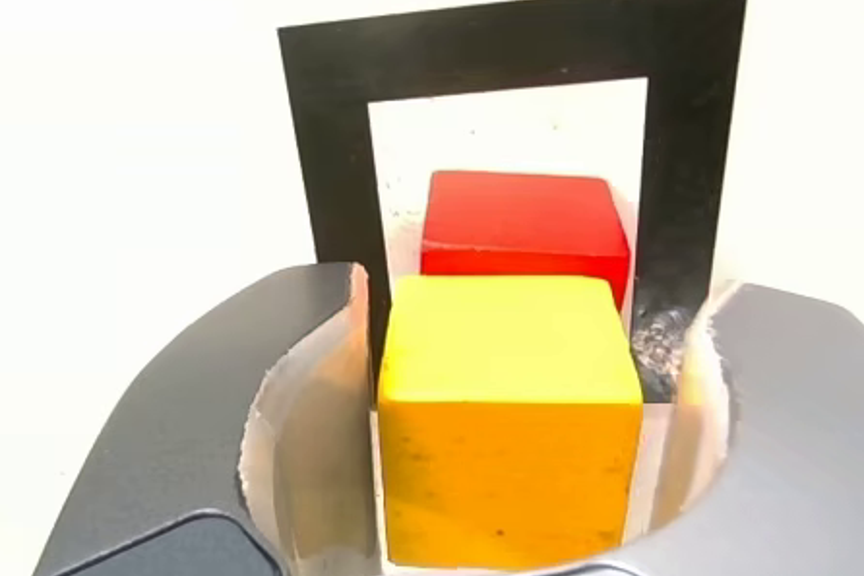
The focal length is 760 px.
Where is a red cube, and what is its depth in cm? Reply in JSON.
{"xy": [524, 224], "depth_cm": 15.5}
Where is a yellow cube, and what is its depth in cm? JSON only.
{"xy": [510, 417], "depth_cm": 11.3}
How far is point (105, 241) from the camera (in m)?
0.202
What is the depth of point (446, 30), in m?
0.162
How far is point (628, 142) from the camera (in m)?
0.170
